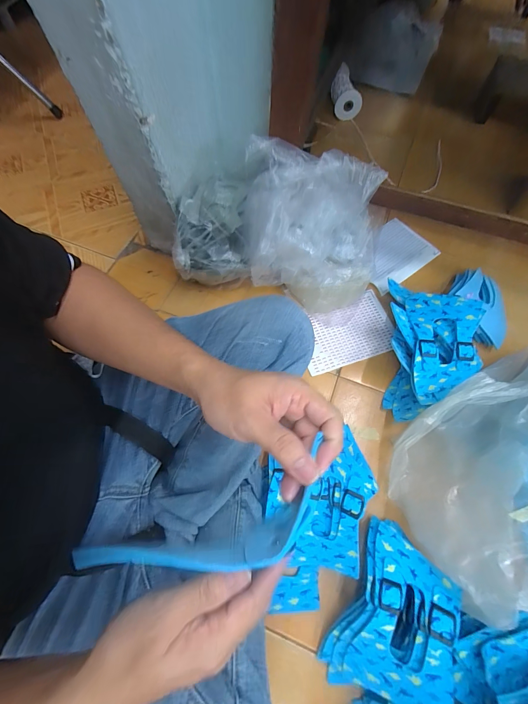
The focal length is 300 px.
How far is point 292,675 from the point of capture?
43.8 centimetres

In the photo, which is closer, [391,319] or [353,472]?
[353,472]

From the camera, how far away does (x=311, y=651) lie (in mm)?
449

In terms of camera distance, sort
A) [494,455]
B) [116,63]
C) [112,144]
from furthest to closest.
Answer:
[112,144] → [494,455] → [116,63]

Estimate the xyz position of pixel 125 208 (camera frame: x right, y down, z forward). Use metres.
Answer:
(-0.358, -0.375, 0.767)

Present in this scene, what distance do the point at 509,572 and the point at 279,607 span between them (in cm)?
30.0

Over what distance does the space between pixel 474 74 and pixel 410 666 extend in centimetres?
175.2

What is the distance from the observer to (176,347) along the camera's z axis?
26.5cm

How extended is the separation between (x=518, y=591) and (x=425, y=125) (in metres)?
1.043

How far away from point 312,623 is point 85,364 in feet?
1.609

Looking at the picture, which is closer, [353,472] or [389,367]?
[353,472]

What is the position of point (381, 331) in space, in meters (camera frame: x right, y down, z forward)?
(0.250, -0.048, 0.633)

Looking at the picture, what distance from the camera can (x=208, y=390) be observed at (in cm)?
23.3

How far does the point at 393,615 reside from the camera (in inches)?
15.18

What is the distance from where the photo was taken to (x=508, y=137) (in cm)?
87.2

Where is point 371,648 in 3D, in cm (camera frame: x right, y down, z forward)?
(13.5, 36.8, 39.4)

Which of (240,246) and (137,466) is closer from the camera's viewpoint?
(137,466)

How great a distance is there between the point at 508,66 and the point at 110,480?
147.9 cm

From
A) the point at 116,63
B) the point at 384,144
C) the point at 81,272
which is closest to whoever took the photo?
the point at 81,272

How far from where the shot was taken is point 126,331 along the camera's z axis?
0.272m

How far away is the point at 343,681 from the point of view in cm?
41.8

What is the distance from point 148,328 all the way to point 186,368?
0.059m

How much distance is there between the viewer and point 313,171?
47.0cm
